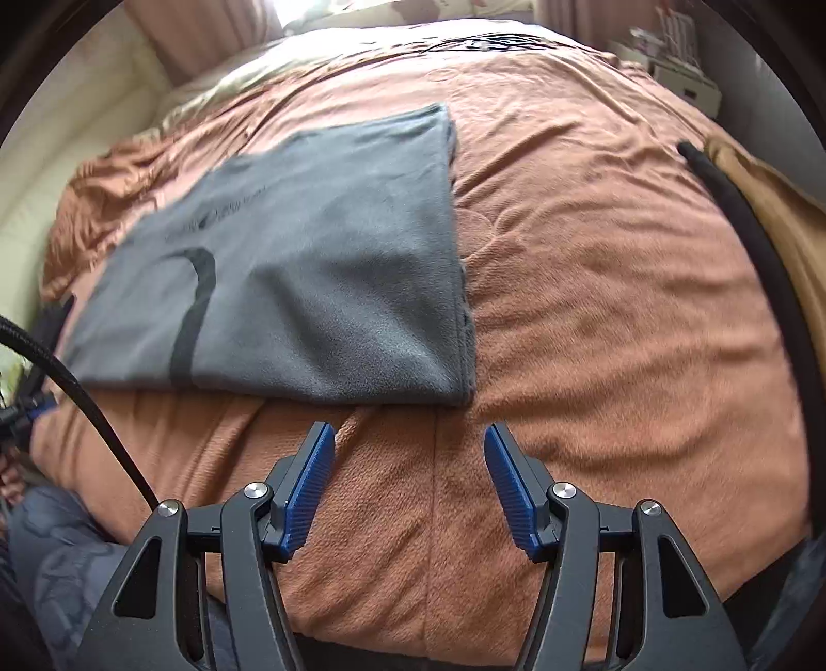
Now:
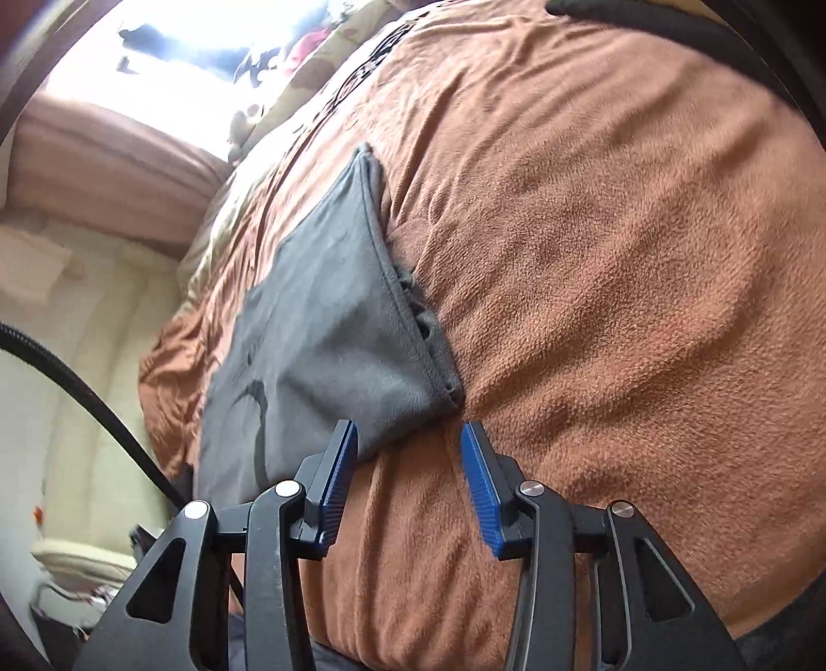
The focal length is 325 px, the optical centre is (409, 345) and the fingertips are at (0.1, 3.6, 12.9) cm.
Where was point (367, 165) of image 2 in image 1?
[449, 130]
